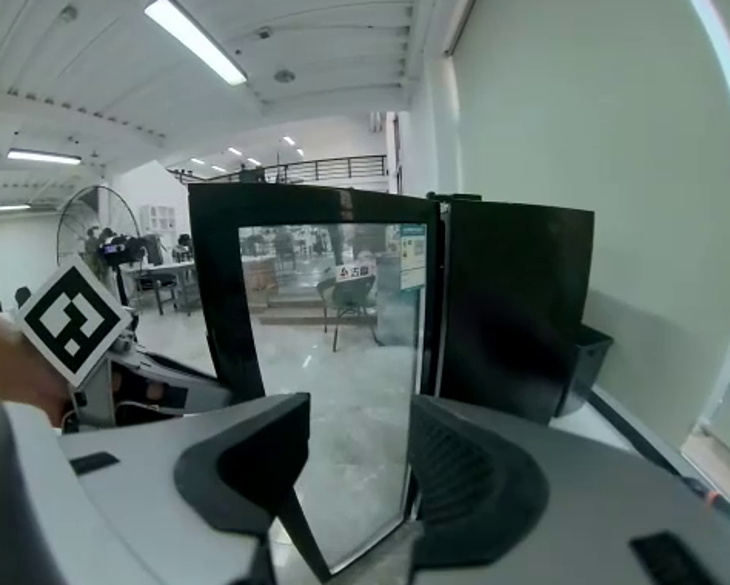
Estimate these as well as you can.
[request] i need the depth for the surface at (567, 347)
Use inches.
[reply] ~18.4 in
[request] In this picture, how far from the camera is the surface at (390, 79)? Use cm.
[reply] ~217.8 cm
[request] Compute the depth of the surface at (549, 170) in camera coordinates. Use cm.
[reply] ~77.1 cm
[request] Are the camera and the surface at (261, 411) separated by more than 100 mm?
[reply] No
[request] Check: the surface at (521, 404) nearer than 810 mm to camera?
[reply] Yes
